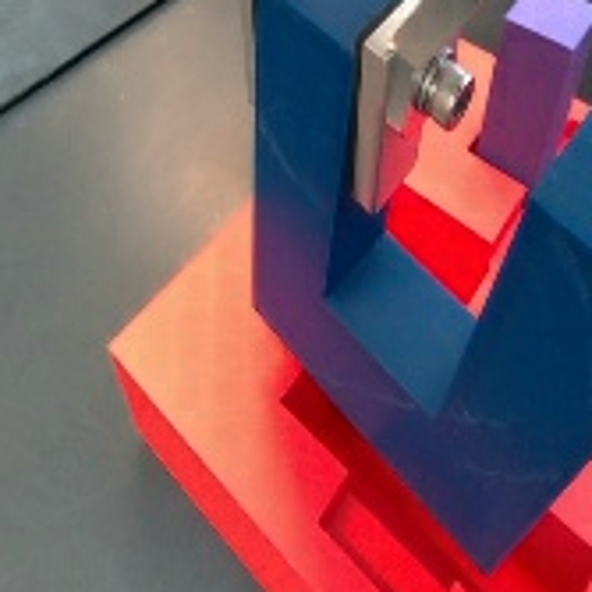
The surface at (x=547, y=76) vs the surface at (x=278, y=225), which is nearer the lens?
the surface at (x=278, y=225)
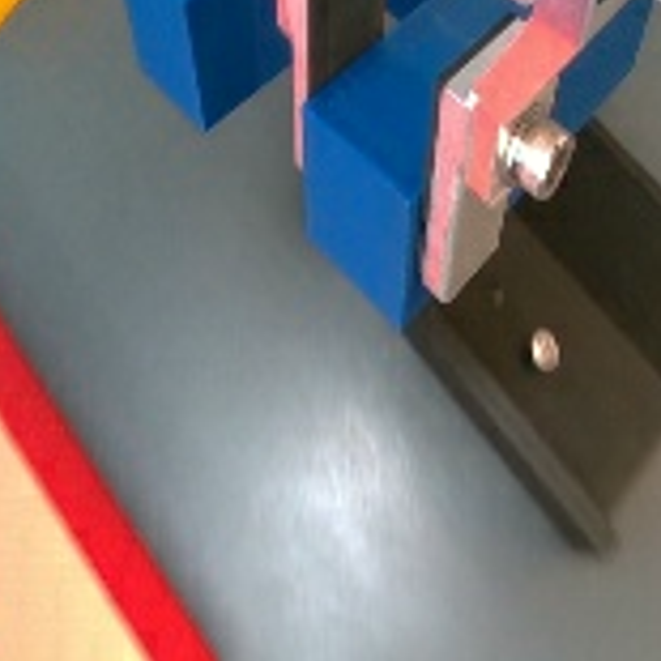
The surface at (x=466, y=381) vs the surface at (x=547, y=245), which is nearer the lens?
the surface at (x=466, y=381)
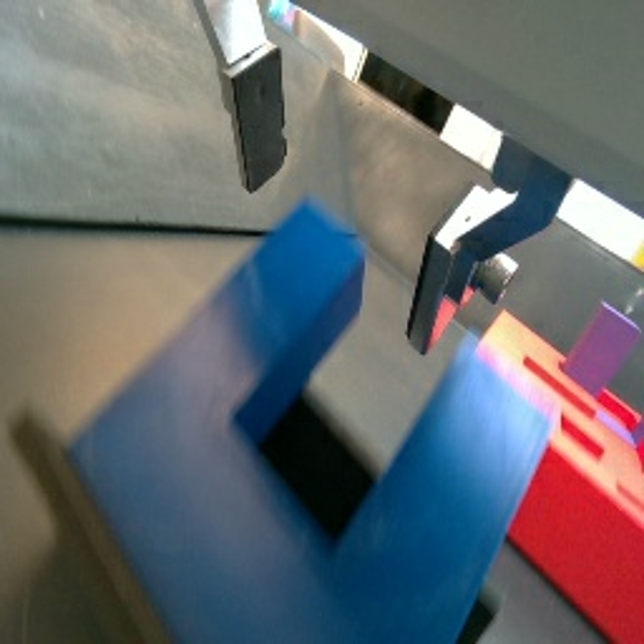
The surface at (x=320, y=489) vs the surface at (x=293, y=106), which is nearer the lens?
the surface at (x=320, y=489)
